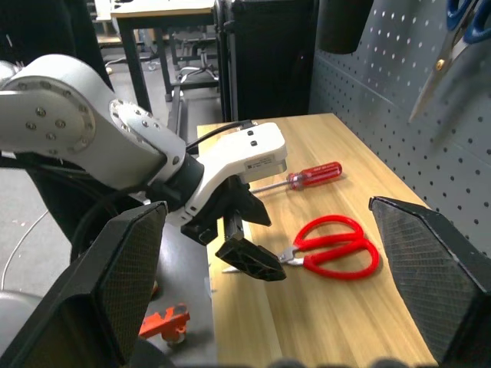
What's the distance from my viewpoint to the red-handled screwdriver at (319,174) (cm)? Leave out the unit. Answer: 43.0
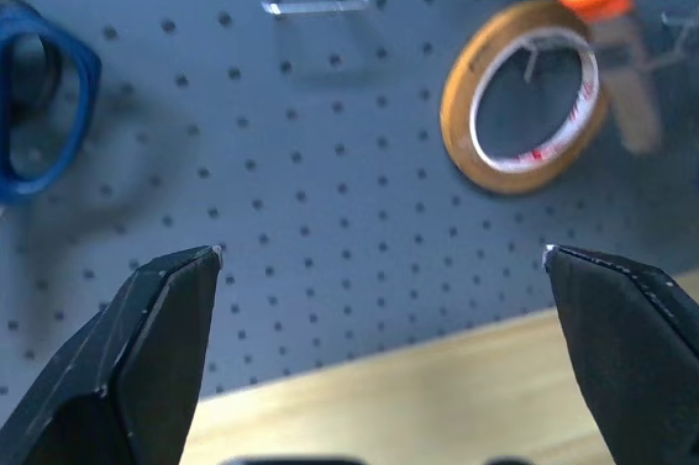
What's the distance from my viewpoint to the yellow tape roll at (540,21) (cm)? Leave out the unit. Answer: 24.4
